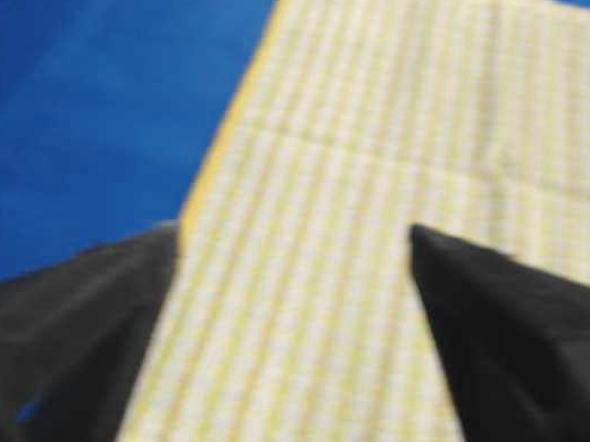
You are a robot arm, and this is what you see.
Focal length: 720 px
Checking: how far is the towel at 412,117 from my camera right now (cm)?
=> 39.0 centimetres
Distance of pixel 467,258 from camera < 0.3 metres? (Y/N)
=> Y
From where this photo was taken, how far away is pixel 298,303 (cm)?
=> 31.7 centimetres
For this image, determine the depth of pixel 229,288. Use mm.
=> 319 millimetres
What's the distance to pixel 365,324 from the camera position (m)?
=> 0.313 metres
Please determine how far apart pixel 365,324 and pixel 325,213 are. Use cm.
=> 6.1 centimetres
